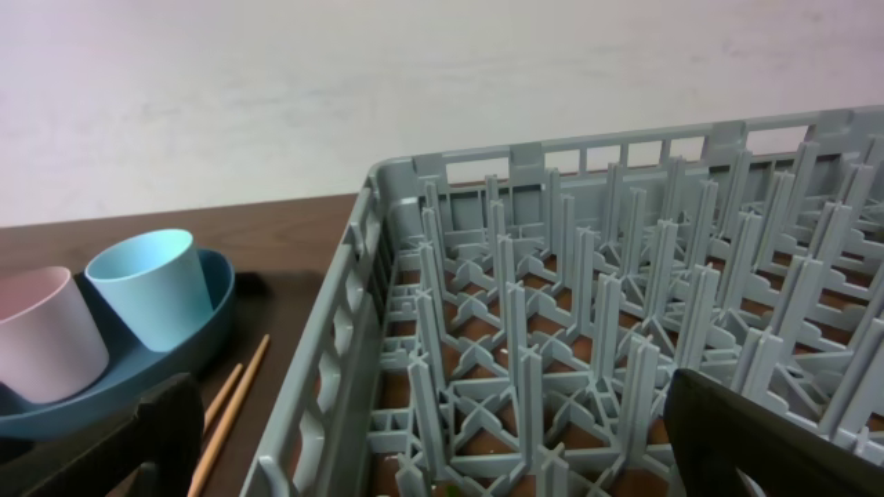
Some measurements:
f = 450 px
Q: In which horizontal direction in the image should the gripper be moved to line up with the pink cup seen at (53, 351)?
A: left
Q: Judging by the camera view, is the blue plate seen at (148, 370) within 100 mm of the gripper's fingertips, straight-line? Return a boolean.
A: false
